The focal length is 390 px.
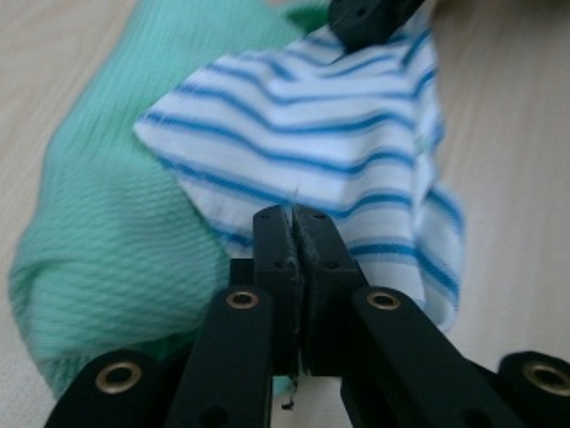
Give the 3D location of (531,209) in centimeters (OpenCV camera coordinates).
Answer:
(9.7, -0.2, 16.1)

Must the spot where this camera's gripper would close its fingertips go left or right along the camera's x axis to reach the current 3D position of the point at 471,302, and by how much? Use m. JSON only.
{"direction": "right", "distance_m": 0.065}

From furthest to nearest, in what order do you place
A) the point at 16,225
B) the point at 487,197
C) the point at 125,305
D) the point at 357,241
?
1. the point at 487,197
2. the point at 16,225
3. the point at 357,241
4. the point at 125,305

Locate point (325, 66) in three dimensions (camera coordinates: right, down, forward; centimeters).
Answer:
(1.4, -5.3, 14.0)

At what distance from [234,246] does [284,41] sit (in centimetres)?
9.5

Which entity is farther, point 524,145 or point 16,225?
point 524,145

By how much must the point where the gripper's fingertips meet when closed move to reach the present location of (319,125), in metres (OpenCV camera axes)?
(0.010, -0.035, 0.007)

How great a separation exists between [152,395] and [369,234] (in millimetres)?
67

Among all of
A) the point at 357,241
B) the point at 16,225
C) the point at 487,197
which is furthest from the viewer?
the point at 487,197

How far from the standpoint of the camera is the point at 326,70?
0.139m

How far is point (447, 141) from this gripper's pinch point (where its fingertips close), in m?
0.097

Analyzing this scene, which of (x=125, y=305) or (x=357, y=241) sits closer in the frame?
(x=125, y=305)

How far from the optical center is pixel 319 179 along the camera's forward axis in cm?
11.2

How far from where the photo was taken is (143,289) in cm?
8.1

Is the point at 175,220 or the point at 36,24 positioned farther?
the point at 36,24

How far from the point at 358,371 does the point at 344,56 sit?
0.114 metres

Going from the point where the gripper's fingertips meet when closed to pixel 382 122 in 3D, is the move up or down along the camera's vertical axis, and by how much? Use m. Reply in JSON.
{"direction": "up", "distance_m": 0.036}

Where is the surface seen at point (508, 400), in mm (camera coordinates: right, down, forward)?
(31, 26, 57)

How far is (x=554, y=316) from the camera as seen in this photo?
143 mm

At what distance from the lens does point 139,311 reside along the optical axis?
81 mm

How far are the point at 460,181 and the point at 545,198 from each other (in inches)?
1.38

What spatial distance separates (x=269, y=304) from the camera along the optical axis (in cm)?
6.8

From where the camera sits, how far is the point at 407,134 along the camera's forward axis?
0.394ft

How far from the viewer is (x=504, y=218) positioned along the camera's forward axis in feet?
0.516

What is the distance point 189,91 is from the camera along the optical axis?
4.03 inches

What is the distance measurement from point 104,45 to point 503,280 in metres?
0.192

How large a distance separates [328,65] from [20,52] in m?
0.136
